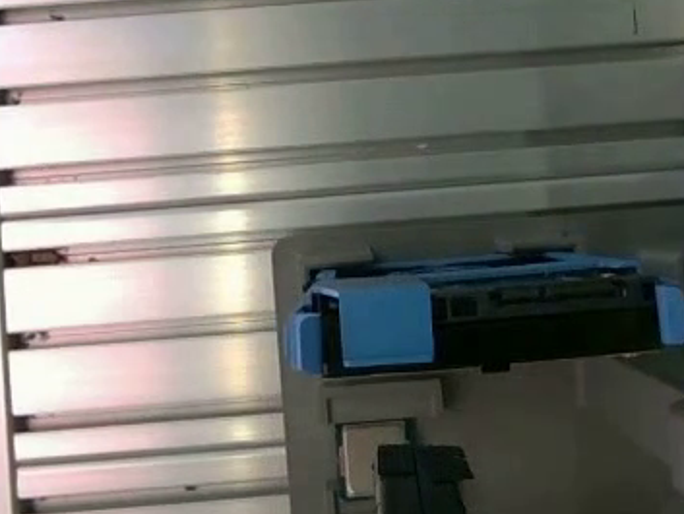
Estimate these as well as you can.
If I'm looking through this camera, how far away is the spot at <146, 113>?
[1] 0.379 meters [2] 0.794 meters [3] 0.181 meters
1
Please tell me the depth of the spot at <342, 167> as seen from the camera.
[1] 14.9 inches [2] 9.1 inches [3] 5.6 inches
1
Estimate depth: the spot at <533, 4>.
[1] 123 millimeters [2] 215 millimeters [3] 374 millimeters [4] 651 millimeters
3
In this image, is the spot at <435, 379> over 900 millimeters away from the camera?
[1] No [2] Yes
1
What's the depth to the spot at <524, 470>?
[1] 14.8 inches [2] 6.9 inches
1
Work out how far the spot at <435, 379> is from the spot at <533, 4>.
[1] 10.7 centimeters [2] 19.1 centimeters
2
